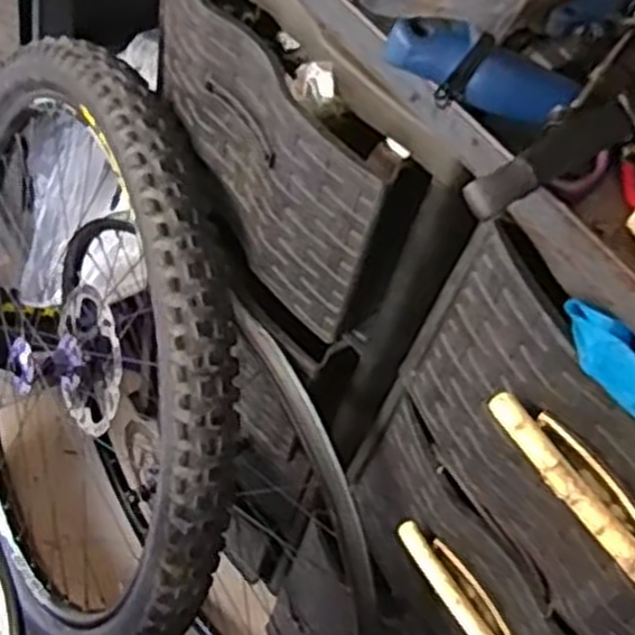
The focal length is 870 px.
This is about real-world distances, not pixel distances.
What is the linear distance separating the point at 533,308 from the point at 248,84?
0.27 meters

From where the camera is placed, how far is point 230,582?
1.04m

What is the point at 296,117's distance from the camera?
59.9cm

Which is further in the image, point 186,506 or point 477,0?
point 186,506

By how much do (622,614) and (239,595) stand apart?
58.8 centimetres

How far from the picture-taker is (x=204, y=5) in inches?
25.86

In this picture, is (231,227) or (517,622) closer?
(517,622)

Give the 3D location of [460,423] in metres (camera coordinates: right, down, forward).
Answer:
(0.099, 0.076, 0.628)

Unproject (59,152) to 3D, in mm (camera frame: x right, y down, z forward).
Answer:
(-323, -207, 1066)

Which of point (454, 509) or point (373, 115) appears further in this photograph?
point (454, 509)

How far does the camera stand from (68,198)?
1098 mm

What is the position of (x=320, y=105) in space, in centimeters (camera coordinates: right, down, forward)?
(0.0, -13.7, 57.5)

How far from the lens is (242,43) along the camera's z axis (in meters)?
0.64

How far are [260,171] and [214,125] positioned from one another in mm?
74

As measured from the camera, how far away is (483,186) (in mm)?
433

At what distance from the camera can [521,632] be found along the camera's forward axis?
2.162 feet

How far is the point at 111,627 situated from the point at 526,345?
514 mm

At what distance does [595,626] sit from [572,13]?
1.277ft

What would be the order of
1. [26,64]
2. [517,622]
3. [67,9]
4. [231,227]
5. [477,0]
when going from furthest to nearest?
[67,9] → [26,64] → [231,227] → [517,622] → [477,0]

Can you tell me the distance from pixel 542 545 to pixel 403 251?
0.726ft

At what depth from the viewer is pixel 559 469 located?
0.52 meters

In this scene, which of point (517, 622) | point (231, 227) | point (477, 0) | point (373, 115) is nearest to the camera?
point (477, 0)

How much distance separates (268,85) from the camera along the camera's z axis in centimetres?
62.3
